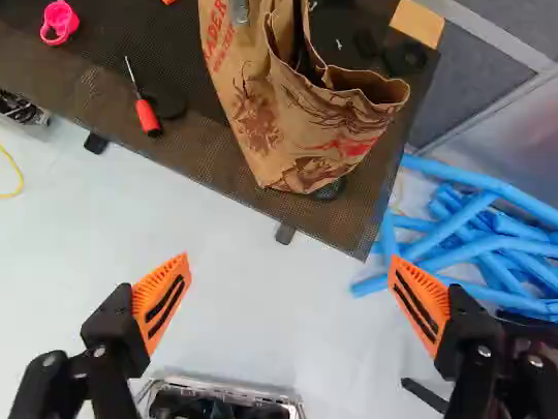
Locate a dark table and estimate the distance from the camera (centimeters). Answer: [192, 153], 46.1 cm
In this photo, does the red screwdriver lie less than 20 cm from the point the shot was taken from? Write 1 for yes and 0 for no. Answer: 0
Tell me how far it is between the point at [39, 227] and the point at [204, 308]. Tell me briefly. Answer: Close to 72.1 cm.
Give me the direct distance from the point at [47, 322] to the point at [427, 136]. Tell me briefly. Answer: Roughly 164.3 cm in a straight line.
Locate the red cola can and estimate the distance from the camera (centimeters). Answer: I can't spot any red cola can.
